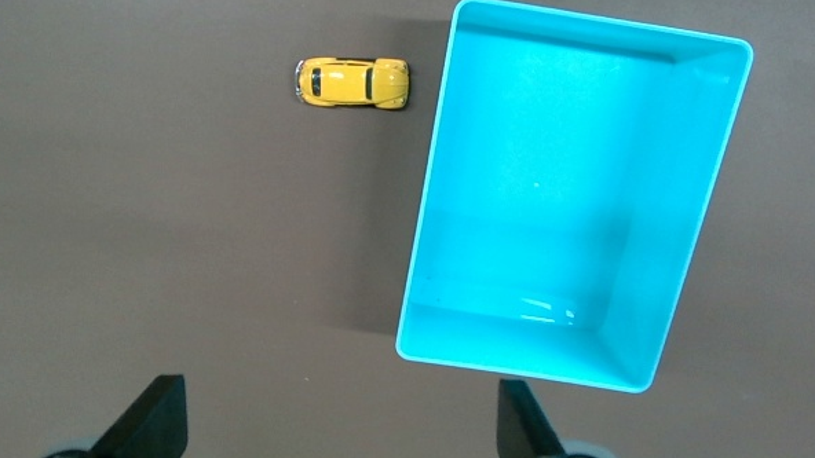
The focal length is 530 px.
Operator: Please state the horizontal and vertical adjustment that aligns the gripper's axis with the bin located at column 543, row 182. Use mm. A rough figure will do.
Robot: 183 mm to the right / 30 mm up
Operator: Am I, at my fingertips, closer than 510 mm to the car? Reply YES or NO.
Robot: YES
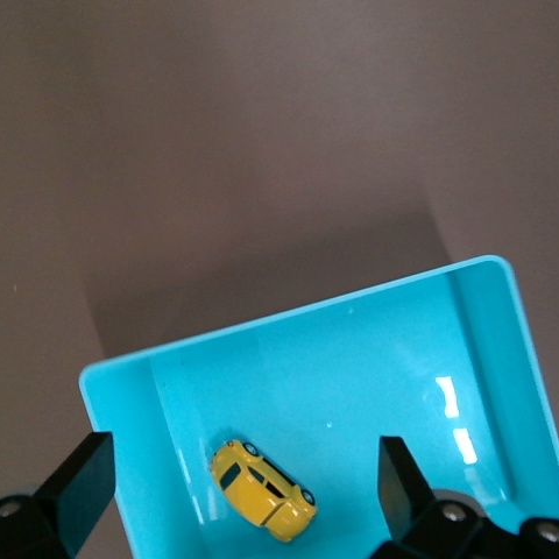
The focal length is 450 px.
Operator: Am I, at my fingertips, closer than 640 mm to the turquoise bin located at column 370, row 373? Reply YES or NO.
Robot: YES
